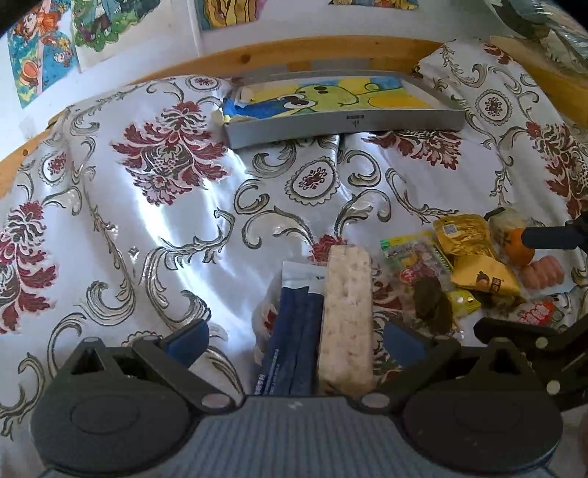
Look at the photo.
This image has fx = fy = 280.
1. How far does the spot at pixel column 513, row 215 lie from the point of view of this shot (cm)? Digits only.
22.5
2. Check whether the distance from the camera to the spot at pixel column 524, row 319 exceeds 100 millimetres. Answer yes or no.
Yes
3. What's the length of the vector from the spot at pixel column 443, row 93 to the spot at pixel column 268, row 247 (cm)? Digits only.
40.9
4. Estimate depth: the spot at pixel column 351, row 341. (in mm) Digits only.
166
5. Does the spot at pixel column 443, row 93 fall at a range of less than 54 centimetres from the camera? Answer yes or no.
Yes
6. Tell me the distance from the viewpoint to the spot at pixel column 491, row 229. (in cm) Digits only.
23.2
